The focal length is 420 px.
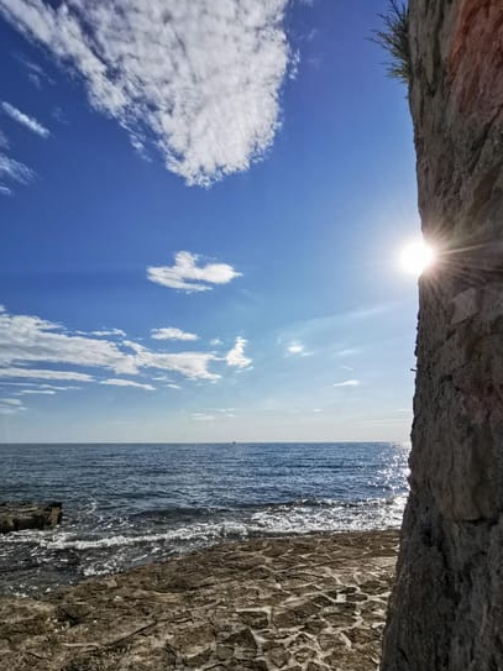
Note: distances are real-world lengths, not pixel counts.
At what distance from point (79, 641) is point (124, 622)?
2.47ft

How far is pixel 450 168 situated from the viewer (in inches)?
117

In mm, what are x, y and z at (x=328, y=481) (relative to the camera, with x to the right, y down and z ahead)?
(6736, 12719, 36517)

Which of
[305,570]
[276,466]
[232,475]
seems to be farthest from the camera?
[276,466]

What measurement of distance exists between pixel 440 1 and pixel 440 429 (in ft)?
9.94

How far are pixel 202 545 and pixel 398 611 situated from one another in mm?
11651

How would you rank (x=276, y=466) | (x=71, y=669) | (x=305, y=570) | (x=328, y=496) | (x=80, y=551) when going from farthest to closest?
(x=276, y=466) → (x=328, y=496) → (x=80, y=551) → (x=305, y=570) → (x=71, y=669)

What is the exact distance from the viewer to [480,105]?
2412mm

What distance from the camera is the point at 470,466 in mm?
2362

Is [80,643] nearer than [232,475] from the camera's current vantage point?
Yes

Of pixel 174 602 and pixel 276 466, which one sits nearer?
pixel 174 602

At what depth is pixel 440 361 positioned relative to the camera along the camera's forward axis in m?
3.14

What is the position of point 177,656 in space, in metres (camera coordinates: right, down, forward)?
(-0.95, 4.16, 5.51)

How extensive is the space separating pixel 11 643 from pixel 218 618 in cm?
296

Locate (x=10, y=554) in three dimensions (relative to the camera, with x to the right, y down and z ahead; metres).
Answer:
(-7.49, 6.81, 13.39)

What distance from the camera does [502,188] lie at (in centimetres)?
217

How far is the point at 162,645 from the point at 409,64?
25.2ft

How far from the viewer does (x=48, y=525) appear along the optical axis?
17.6 metres

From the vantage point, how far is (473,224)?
2532 millimetres

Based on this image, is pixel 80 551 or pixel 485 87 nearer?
pixel 485 87

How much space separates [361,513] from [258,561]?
39.4 feet

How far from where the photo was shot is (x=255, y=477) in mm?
39075

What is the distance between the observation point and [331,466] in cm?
5357
